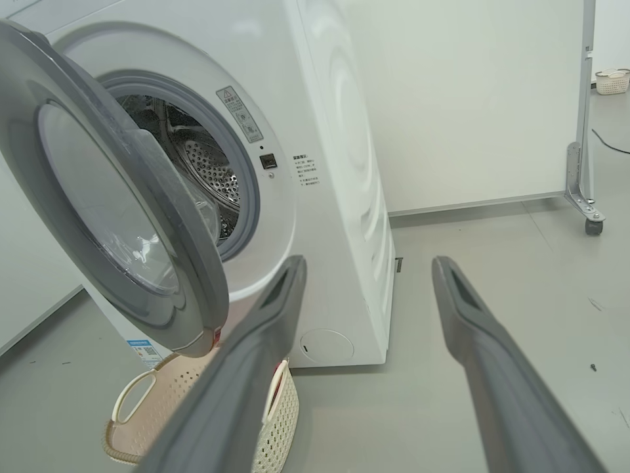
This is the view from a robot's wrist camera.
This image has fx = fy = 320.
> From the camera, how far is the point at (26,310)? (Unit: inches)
44.6
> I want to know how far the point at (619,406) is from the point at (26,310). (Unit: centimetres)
155.5
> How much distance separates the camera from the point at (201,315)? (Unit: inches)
15.3
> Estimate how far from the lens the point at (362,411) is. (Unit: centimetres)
57.2
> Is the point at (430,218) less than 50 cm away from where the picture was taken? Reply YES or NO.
NO
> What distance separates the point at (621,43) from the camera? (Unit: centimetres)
190.8
